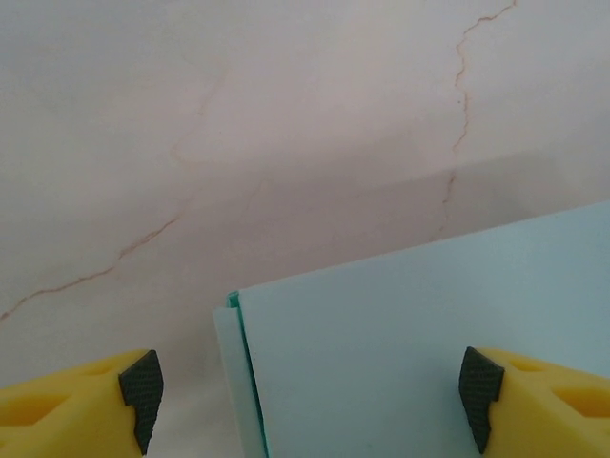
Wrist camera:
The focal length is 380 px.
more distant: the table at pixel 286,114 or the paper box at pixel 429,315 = table
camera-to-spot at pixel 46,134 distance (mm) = 150
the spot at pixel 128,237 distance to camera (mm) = 146
